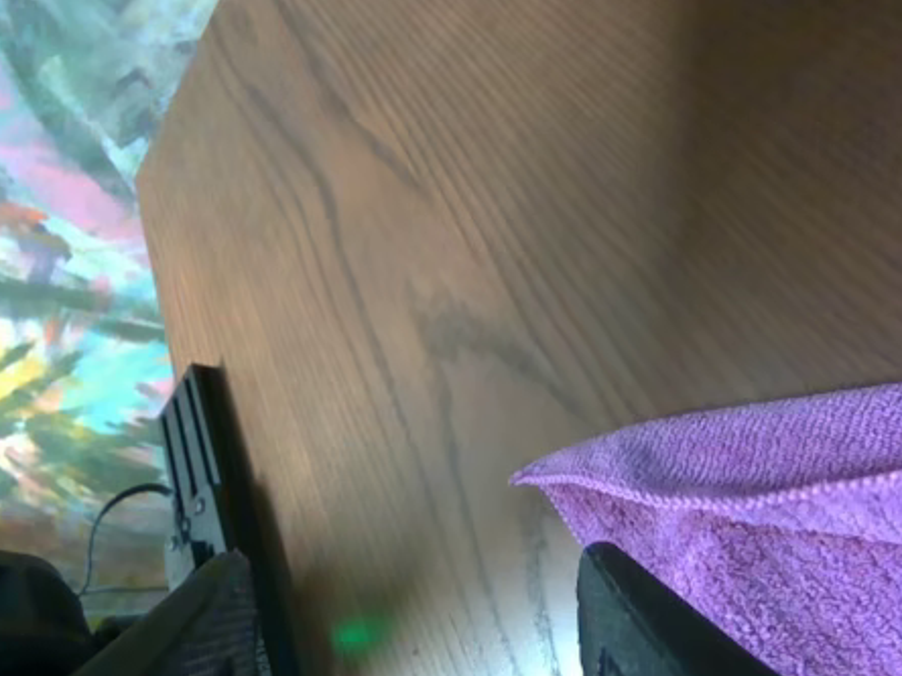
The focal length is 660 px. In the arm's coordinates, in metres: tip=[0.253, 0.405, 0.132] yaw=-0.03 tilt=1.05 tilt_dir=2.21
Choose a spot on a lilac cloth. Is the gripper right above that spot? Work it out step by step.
Lilac cloth: at (840, 516)
Where the gripper would land: (762, 586)
Error right in the image: about 0.023 m
Error up in the image: about 0.018 m
Image right, in the arm's axes = (cos(yaw), sin(yaw)) = (cos(-0.03), sin(-0.03)) = (1.000, -0.030)
Image up, in the arm's axes = (-sin(yaw), cos(yaw)) = (0.030, 1.000)
Move = error right * image right + error up * image up = 0.023 * (1.000, -0.030) + 0.018 * (0.030, 1.000) = (0.024, 0.017) m
Goal = tip + move = (0.253, 0.405) + (0.024, 0.017) = (0.277, 0.422) m
Length of the move = sqrt(0.024^2 + 0.017^2) = 0.029 m
Lined up (within 0.02 m)? 0.029 >= 0.02, so no
